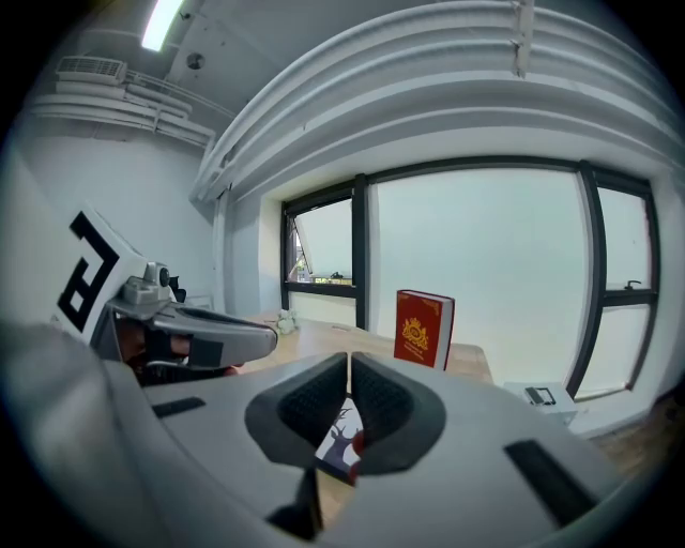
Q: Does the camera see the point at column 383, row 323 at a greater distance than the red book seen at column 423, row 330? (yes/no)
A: Yes
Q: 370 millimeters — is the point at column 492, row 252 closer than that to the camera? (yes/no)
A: No
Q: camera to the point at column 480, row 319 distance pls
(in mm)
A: 827 millimeters
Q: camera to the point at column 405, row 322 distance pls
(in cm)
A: 42.7 centimeters
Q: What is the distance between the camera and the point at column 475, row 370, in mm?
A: 398 millimeters
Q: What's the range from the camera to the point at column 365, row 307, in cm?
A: 114.7 centimeters
